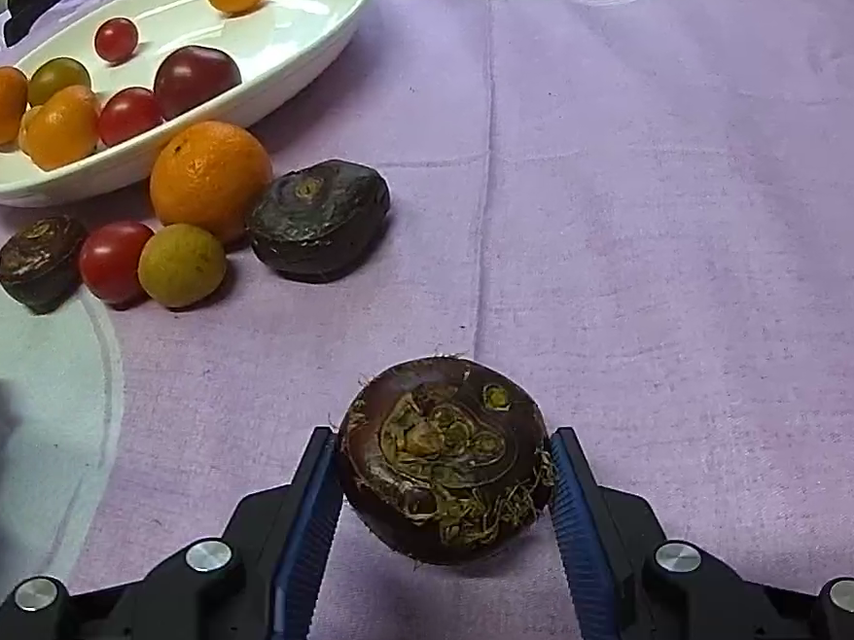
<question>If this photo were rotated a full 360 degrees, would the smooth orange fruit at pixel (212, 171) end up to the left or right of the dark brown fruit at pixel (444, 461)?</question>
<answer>Left</answer>
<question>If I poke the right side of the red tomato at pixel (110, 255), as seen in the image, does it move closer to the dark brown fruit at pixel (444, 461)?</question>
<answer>No</answer>
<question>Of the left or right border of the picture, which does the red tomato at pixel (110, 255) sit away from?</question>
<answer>Right</answer>
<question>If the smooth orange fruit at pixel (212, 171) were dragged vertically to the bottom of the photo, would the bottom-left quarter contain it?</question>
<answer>Yes</answer>
